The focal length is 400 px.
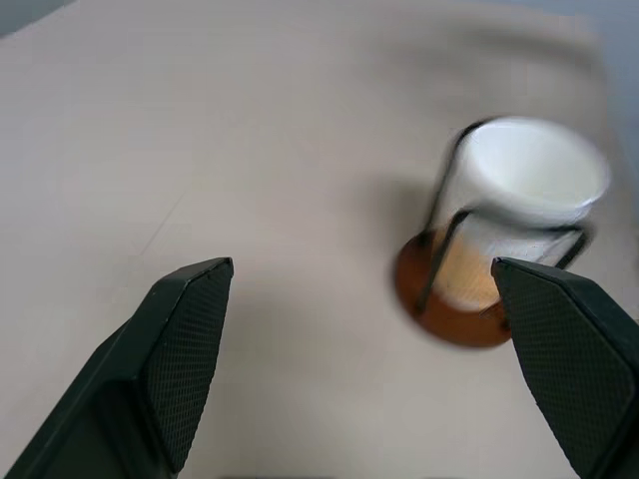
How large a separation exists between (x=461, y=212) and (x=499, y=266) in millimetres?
118

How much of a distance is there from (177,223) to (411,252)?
0.20 metres

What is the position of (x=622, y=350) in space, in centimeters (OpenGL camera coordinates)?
(4.7, -1.7, -6.0)

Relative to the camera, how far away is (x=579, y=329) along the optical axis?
0.224 ft

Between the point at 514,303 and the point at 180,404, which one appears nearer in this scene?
the point at 180,404

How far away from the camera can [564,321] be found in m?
0.07

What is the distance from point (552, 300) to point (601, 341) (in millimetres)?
14

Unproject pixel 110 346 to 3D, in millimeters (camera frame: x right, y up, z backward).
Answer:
(-34, -17, -64)

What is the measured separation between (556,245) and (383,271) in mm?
124

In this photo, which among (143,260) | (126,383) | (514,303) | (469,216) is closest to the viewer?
(126,383)

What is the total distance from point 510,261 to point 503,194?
0.12 m

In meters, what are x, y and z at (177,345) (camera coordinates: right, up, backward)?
(-0.025, -0.018, -0.068)

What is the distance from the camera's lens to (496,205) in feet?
0.68

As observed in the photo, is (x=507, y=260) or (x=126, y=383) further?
(x=507, y=260)

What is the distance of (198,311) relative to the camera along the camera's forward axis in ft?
0.25

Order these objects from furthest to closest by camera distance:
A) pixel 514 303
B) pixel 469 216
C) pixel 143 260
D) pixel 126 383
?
1. pixel 143 260
2. pixel 469 216
3. pixel 514 303
4. pixel 126 383

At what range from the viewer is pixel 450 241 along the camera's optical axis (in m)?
0.23

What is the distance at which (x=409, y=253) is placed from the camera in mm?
310

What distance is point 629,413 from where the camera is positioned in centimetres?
5.8

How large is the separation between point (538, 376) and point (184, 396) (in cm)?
7.1

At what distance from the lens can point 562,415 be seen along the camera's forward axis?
7.3 cm

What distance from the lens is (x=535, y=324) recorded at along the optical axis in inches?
3.26

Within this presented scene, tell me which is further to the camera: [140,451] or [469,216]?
[469,216]
